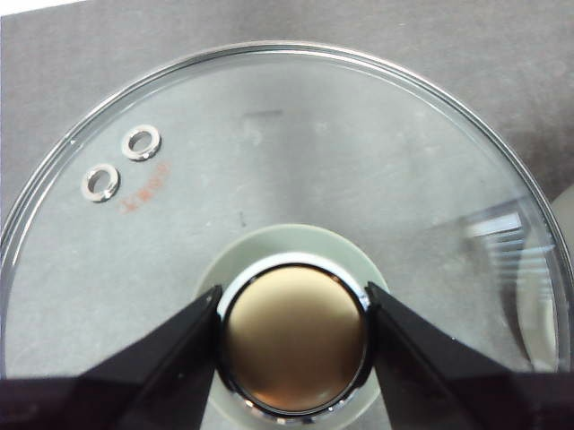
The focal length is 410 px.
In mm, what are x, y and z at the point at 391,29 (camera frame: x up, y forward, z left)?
(206, 451, -108)

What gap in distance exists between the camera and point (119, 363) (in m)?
0.083

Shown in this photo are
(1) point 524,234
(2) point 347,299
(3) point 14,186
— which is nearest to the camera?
(2) point 347,299

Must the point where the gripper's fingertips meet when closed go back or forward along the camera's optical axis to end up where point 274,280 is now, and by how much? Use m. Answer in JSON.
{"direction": "back", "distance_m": 0.024}

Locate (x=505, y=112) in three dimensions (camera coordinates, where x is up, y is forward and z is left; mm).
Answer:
(106, 421, -217)

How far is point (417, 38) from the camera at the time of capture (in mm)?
447

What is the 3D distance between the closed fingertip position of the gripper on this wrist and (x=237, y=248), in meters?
0.025

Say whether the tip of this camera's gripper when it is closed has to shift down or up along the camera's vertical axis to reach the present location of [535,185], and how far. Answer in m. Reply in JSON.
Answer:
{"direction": "up", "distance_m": 0.039}

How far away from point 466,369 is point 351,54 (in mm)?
140

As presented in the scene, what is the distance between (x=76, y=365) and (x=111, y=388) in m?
0.361

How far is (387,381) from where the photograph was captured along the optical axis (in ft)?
0.350

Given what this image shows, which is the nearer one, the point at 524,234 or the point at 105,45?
the point at 524,234

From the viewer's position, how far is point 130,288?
0.382 meters

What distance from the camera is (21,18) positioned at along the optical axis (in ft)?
1.582

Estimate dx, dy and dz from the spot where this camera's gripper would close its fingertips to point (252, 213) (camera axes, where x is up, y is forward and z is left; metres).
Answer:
(0.029, 0.260, 0.040)

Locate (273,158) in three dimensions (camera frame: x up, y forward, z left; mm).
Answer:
(56, 395, 19)

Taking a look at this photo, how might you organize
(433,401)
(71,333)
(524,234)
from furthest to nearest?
(71,333) > (524,234) > (433,401)

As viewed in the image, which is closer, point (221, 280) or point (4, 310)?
point (221, 280)

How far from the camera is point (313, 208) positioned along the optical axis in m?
0.397

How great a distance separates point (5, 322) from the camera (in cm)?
15.9

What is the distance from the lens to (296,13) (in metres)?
0.463

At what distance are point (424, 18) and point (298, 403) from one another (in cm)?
46.0

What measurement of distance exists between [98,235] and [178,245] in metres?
0.074

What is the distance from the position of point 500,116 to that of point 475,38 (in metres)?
0.092

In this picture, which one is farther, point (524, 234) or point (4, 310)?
point (524, 234)

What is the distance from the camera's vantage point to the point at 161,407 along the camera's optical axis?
8.2 centimetres

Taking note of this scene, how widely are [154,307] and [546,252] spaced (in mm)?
323
